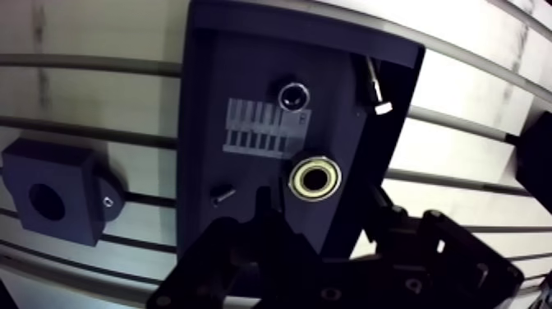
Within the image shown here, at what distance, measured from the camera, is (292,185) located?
0.669 feet

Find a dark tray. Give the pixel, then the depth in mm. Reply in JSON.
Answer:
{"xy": [213, 99], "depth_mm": 183}

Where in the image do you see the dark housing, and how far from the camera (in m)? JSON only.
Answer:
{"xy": [54, 201], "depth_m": 0.206}

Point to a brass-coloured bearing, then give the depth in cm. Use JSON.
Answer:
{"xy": [313, 178], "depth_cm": 20.4}

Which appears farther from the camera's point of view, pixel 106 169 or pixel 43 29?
pixel 106 169

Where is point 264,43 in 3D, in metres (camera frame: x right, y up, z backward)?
(0.000, 0.064, -0.169)

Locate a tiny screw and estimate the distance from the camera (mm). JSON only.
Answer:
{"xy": [222, 195], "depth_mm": 209}

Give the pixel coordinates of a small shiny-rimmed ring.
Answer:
(292,95)

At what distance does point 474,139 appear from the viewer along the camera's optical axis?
0.693 feet

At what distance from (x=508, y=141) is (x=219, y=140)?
248 millimetres

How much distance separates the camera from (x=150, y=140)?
0.209 meters

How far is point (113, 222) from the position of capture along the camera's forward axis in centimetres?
23.6

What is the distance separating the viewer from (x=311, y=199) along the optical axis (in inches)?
8.16

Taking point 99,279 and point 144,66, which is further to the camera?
point 99,279

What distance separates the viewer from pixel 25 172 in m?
0.181

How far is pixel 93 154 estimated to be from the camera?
0.202 metres

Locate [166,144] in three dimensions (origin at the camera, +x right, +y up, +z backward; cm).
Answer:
(-6.7, 0.9, -20.9)

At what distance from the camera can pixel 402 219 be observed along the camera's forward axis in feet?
0.408

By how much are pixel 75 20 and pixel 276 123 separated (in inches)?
5.75

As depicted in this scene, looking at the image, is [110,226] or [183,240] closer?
[183,240]

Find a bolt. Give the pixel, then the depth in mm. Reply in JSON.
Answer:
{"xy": [374, 89], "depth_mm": 172}

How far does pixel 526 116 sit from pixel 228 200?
261 mm

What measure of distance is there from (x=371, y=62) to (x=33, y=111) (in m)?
0.232
